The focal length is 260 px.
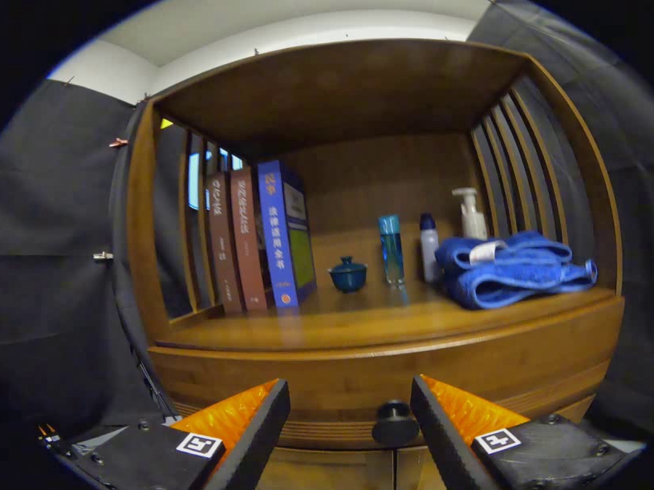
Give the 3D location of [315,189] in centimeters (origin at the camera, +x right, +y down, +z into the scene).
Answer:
(-2.6, -14.0, 56.8)

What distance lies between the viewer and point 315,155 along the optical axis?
0.570 metres

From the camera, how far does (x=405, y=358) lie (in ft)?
0.585

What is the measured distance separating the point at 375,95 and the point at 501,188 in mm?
295

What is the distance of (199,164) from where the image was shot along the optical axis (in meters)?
0.408

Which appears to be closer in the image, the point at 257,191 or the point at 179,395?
the point at 179,395

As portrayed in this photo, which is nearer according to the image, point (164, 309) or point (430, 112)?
point (164, 309)

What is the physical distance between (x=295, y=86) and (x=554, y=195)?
404 millimetres

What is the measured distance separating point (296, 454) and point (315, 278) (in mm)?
406

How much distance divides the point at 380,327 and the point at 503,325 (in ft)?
0.377

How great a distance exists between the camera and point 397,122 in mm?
467

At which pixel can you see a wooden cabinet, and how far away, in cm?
(382, 374), 18.1 cm

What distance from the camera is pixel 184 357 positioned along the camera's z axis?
21.4 centimetres

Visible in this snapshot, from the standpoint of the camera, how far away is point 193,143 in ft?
1.293

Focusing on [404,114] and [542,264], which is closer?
[542,264]

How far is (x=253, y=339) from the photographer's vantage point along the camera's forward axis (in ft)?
0.778

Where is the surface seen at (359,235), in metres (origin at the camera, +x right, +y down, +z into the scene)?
(0.066, -0.024, 0.547)

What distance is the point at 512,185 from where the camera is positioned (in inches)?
14.73
